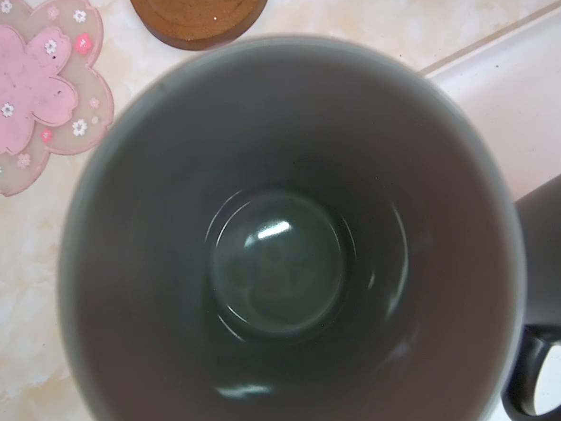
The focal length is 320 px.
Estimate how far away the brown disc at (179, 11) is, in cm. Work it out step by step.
Real span ≈ 9.3 cm
Opposite edges: (136, 11), (261, 11)
Span in pixels = 261 − 136 = 125 px
Distance = focal length × real span / span in pixels = 320 × 9.3 / 125 = 23.8 cm
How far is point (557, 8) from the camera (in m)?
0.215
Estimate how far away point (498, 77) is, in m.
0.214
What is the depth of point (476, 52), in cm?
21.6
